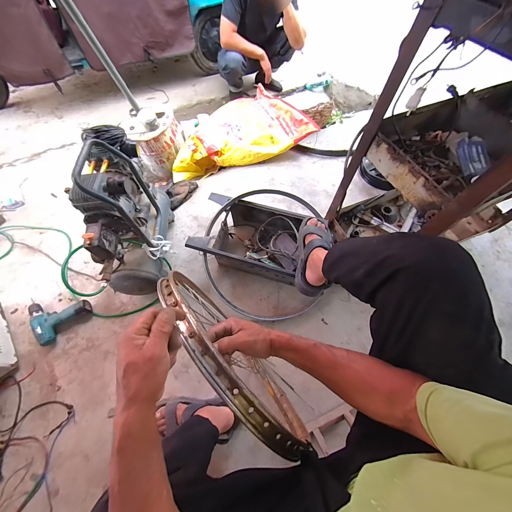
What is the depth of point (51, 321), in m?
0.857
